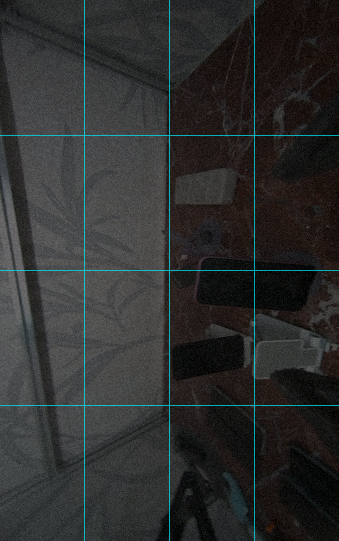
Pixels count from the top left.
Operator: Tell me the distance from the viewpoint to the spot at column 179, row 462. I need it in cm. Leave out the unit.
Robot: 69.1
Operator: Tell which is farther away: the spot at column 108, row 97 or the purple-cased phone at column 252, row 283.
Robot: spot at column 108, row 97
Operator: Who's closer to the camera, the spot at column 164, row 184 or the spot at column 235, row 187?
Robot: spot at column 235, row 187
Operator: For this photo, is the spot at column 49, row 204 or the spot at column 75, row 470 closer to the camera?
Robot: spot at column 49, row 204
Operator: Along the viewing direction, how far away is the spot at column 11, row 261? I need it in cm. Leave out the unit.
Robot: 44.7
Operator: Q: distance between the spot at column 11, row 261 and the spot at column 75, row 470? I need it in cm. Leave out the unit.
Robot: 73.6
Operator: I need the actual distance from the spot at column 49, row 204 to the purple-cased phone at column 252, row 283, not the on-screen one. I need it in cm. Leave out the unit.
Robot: 50.2
